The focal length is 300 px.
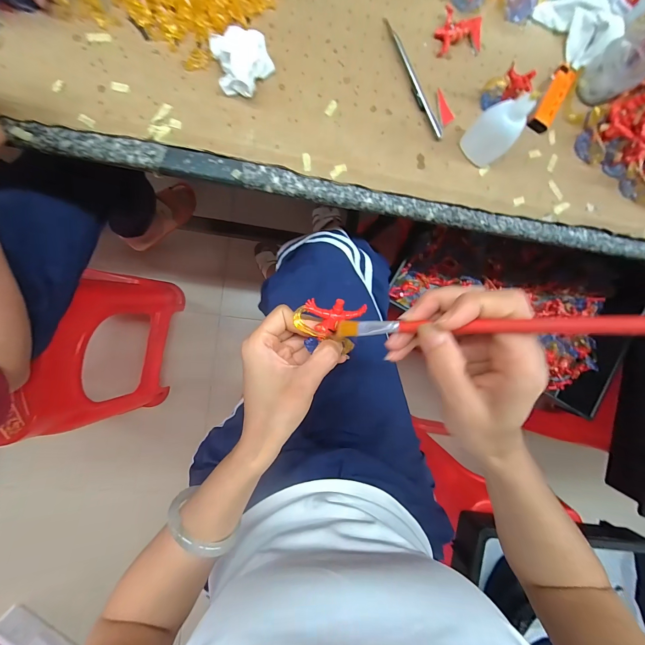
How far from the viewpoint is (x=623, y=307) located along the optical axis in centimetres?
63.3

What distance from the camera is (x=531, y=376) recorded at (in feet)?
0.524

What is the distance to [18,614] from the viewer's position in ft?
3.084

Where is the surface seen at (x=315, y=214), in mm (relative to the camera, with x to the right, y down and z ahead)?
(-20, -327, 924)

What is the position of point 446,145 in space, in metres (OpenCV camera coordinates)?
(0.141, -0.202, 0.345)

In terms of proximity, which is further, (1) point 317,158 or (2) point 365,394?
(2) point 365,394

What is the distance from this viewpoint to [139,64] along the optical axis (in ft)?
0.997

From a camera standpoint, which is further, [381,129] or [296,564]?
[381,129]

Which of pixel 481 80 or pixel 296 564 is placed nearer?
pixel 296 564

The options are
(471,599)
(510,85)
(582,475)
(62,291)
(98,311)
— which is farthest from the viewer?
(582,475)

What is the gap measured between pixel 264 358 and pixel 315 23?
366 mm

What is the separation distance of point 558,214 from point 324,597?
1.495ft

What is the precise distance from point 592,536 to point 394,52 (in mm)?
1005

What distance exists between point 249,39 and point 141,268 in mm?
1067

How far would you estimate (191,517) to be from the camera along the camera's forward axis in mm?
251

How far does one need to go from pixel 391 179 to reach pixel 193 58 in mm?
235

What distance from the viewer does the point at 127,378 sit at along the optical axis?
102.1 centimetres

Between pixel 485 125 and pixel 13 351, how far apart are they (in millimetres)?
578

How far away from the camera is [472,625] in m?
0.200

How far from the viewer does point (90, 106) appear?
29.7 cm

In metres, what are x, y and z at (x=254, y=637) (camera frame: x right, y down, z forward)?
(-0.042, 0.194, 0.187)

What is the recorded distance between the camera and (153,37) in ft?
0.998

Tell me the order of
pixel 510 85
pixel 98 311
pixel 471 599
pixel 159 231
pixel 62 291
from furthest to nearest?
pixel 159 231 → pixel 98 311 → pixel 62 291 → pixel 510 85 → pixel 471 599
